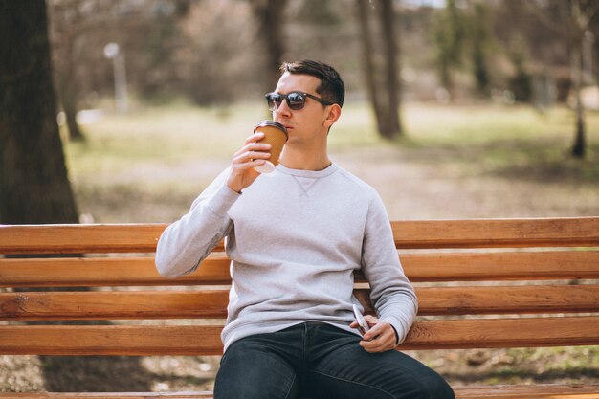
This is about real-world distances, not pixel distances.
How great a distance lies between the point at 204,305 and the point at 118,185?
11.1 meters

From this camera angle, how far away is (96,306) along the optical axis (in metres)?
3.26

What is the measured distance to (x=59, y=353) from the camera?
3256mm

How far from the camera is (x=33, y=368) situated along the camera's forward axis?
15.0 ft

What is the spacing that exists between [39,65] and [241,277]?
3.10 m

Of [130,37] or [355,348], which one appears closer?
[355,348]

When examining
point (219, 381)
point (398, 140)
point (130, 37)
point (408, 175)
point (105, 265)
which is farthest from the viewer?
point (130, 37)

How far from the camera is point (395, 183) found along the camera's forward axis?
45.1ft

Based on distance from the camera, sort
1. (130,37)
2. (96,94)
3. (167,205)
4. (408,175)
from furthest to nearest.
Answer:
(96,94) → (130,37) → (408,175) → (167,205)

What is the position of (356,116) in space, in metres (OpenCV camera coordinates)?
(2.92, -4.27, 37.22)

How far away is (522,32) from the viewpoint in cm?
4469

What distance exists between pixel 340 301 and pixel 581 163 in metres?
13.9

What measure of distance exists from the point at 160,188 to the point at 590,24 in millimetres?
11473

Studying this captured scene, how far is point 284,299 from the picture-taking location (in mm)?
2848

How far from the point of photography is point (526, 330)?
3.28 m

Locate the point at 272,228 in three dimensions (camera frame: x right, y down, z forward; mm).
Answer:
(-110, 116, 2924)

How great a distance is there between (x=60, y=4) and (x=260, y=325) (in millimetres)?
13345

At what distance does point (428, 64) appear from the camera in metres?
53.7

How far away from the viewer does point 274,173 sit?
306 centimetres

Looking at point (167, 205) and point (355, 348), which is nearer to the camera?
point (355, 348)

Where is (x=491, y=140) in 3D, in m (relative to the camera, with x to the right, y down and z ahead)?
(5.86, -1.81, 22.17)

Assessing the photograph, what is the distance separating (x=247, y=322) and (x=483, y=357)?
9.30ft

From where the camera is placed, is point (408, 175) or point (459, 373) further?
point (408, 175)
